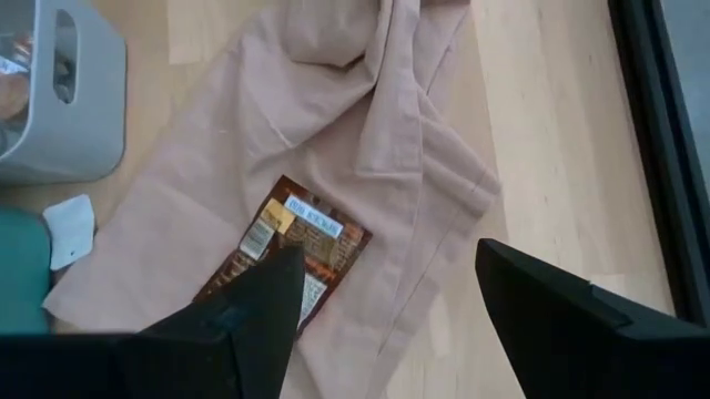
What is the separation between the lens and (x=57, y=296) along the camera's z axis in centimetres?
24.2

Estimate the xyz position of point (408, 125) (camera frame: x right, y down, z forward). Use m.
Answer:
(0.037, -0.050, 0.246)

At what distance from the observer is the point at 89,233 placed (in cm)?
25.8

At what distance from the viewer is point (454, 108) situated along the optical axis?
26.4cm

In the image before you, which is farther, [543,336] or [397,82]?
[397,82]

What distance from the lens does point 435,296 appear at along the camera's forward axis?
0.24 metres

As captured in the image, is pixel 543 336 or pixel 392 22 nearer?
pixel 543 336

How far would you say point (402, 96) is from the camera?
0.24 metres

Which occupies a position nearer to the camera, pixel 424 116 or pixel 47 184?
pixel 424 116

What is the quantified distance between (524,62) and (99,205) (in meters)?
0.33

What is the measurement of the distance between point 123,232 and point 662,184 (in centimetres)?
37.6

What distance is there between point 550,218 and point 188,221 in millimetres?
256

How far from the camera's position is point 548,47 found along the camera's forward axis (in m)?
0.27

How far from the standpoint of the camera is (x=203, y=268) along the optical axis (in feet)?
0.83

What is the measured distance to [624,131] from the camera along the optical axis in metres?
0.25

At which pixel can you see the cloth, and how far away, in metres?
(366,144), 0.243 metres

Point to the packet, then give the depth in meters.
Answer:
(322, 246), 0.239 meters

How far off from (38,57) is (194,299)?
0.555 feet

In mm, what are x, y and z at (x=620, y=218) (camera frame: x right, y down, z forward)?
(182, 14, 245)
